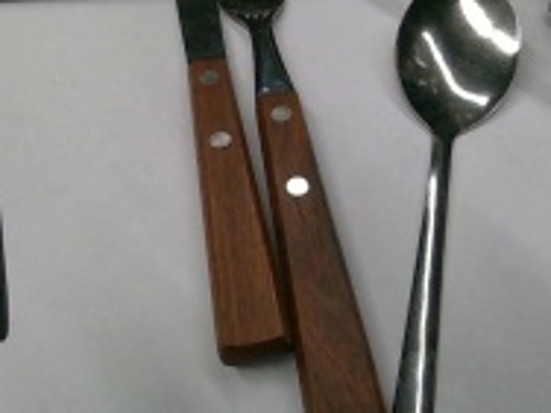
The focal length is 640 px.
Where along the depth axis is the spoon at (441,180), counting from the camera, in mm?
approximately 173 millimetres
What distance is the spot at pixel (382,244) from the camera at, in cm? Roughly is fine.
approximately 16 centimetres
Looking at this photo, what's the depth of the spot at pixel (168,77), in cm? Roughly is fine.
approximately 20 centimetres
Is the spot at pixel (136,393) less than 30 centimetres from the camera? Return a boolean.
true
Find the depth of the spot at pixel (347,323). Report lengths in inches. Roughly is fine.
approximately 6 inches
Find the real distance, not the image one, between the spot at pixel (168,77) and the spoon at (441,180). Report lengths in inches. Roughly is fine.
approximately 4 inches
